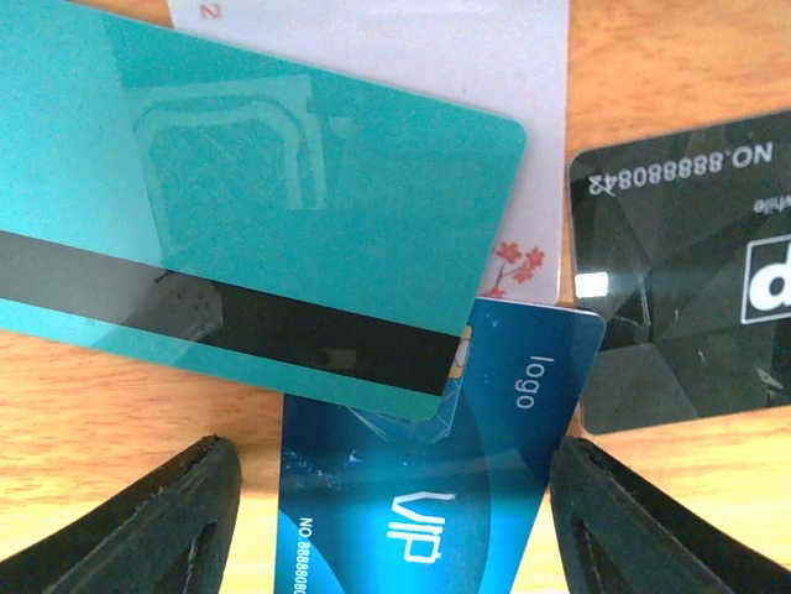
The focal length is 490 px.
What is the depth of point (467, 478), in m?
0.096
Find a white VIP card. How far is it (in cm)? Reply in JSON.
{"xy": [487, 55], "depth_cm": 6.7}
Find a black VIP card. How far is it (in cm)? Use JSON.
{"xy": [682, 215], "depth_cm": 7.6}
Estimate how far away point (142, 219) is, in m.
0.077
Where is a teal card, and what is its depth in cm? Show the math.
Position in the image: (224, 210)
Opposite edges: (188, 367), (270, 57)
Apparent size = sqrt((270 - 188)^2 + (367 - 57)^2) = 321 px
Real size ≈ 5.4 cm
Distance = focal length * real size / apparent size = 490 * 5.4 / 321 = 8.2 cm
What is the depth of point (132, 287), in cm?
8.1
